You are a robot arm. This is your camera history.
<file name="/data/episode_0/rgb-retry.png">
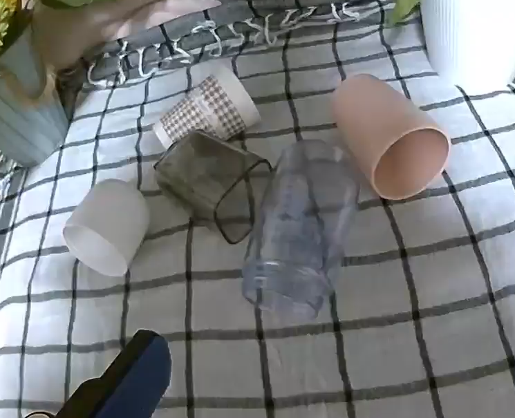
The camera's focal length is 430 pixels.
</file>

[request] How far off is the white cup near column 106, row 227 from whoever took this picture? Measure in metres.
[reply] 0.337
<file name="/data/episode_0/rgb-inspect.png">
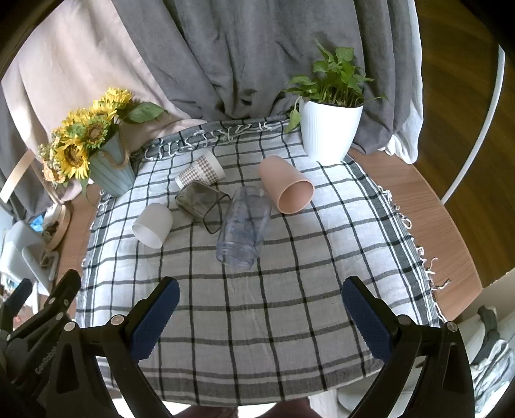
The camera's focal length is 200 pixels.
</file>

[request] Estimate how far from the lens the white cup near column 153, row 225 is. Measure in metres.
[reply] 0.305
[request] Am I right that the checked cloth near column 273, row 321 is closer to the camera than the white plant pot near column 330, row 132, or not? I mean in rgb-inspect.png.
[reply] yes
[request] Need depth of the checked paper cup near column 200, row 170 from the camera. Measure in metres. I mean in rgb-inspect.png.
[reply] 0.381
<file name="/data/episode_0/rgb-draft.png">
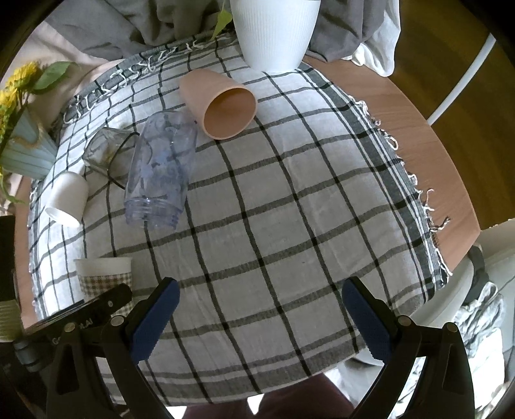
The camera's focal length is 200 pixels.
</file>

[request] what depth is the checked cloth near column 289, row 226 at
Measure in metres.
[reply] 0.211
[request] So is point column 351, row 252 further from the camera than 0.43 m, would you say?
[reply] no
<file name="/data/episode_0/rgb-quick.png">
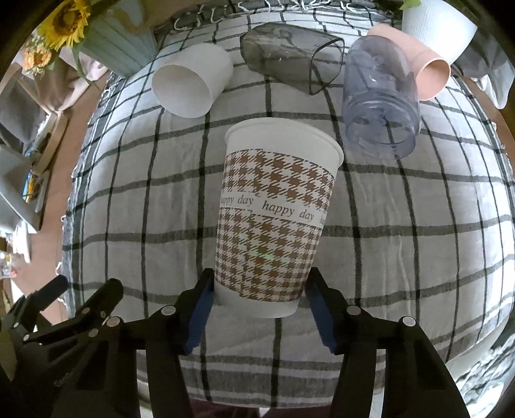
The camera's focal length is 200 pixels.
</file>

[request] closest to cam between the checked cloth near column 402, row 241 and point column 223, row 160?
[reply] checked cloth near column 402, row 241
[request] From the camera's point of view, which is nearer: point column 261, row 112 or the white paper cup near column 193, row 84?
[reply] white paper cup near column 193, row 84
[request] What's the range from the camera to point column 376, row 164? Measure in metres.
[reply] 0.145
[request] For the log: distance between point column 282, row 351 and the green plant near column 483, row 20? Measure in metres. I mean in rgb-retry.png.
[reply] 0.344
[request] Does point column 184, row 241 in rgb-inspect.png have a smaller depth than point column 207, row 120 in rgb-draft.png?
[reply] no
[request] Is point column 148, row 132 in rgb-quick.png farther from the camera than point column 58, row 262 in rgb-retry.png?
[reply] no
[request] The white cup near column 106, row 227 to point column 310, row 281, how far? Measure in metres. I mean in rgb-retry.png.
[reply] 0.174
